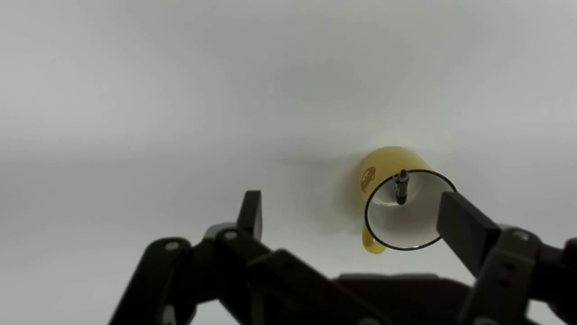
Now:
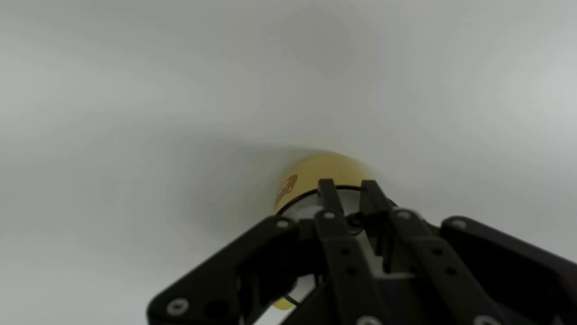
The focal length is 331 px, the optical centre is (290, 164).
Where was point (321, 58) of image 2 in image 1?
[358, 104]
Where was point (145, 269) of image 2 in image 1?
hidden
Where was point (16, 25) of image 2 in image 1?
[176, 147]
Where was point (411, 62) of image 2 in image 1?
[416, 87]
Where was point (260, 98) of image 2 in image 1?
[327, 140]
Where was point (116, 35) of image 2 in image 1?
[232, 133]
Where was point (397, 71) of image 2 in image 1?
[409, 95]
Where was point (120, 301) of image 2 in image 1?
hidden
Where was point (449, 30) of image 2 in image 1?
[435, 60]
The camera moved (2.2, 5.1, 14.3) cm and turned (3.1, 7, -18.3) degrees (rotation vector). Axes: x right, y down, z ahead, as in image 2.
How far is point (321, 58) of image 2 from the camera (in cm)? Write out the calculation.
Same point in image 1: (358, 104)
Lens distortion: small
With the camera's turn undone = (358, 104) rotated by (-3.1, -7, 18.3) degrees = (329, 140)
Shift in y = 140 - 58 = 82 px
Pixels from centre = 140 - 164 = -24 px
Depth = (focal length * move down - pixels from centre * move ahead) / shift = (331 * 5.1 - (-24) * 14.3) / 82 = (1688.1 - (-343.2)) / 82 = 2031.3 / 82 = 24.8 cm
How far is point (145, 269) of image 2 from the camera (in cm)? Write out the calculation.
Same point in image 1: hidden, so can't triangulate
Depth by eye ~ 31.0 cm
